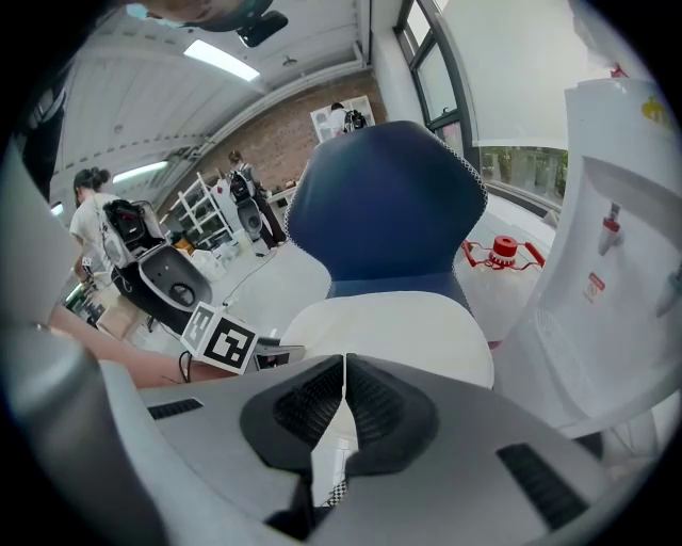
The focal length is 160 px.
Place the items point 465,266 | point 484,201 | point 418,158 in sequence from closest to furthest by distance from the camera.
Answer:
point 484,201, point 418,158, point 465,266

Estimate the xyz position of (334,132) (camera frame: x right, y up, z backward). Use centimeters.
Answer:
(-18.2, 258.8, -239.0)

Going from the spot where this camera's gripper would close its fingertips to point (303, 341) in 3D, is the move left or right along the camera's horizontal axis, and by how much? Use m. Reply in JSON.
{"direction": "left", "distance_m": 0.075}

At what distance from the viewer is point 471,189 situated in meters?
0.25

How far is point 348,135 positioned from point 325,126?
3118 millimetres

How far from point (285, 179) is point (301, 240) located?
3.59 meters

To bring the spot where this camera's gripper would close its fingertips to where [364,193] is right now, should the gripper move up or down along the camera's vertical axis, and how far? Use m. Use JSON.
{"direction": "up", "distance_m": 0.235}

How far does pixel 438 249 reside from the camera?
14.54 inches

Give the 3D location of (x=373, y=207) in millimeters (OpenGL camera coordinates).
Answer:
(67, 152, -348)

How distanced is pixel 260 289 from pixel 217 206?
2.96 metres

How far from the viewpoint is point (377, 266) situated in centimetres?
44.3

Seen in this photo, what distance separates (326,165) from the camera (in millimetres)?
344

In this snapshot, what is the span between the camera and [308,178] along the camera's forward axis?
0.37 metres

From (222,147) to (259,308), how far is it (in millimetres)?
4068

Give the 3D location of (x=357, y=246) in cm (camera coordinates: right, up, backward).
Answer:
(3.5, 7.2, -41.4)

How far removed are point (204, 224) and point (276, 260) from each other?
123.42 inches

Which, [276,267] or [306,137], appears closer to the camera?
[276,267]

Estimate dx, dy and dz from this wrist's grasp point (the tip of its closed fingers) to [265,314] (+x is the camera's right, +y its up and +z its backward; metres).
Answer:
(-0.676, -0.293, -1.206)

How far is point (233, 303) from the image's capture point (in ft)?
5.30

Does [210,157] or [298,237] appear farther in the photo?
[210,157]

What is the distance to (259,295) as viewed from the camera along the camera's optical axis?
5.129 ft

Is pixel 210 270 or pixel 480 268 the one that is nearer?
pixel 480 268

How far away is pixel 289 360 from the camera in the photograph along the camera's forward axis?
25.0 cm

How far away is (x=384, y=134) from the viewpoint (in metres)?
0.30

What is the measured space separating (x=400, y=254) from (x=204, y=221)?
4797mm

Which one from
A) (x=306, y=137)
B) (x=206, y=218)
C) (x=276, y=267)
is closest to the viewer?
(x=276, y=267)

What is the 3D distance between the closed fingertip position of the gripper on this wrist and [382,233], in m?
0.33
